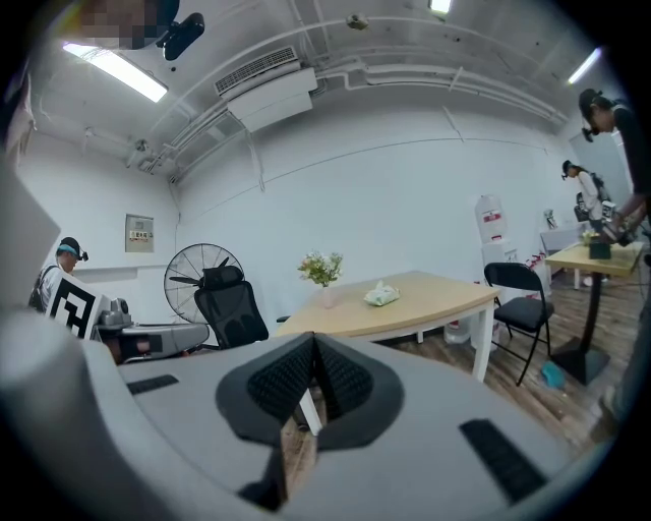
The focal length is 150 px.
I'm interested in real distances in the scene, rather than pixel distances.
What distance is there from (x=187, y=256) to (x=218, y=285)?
49.6 centimetres

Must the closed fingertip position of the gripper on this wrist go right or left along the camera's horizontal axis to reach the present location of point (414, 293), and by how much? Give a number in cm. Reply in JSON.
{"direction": "right", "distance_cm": 49.8}

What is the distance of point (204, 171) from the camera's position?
6.070 feet

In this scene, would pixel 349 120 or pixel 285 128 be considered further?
pixel 285 128

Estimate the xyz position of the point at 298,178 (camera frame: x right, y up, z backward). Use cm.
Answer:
(-23.9, 88.8, -157.5)

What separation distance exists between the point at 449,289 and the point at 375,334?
1.508 ft

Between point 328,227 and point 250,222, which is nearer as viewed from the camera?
point 328,227

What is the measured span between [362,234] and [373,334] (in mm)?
1098

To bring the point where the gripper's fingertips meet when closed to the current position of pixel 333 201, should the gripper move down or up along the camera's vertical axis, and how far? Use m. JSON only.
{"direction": "up", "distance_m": 0.632}

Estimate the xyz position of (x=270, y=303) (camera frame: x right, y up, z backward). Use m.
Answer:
(-0.572, -0.512, -1.669)

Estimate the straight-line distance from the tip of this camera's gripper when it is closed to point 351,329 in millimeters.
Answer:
480

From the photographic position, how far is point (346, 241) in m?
1.483

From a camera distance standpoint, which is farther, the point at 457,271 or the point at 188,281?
the point at 457,271

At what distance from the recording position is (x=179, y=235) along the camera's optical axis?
1904 mm

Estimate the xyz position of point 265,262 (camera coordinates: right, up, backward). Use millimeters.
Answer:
(-608, -35, -1667)

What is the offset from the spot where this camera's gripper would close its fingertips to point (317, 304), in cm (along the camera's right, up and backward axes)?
(-0.8, -24.1, -85.3)

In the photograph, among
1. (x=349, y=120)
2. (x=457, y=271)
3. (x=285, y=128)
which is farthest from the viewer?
(x=285, y=128)

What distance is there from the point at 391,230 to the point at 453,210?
0.721m

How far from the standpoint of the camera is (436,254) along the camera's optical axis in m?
1.289

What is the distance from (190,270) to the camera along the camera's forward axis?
1126mm

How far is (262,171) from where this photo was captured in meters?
1.671

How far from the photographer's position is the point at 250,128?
141.9 centimetres

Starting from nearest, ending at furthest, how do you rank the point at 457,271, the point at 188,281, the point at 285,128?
the point at 188,281
the point at 457,271
the point at 285,128

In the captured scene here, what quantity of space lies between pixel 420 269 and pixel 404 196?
728 millimetres

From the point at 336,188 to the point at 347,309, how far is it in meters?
1.235

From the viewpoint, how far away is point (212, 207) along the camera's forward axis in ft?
5.965

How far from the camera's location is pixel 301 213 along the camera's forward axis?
5.160 ft
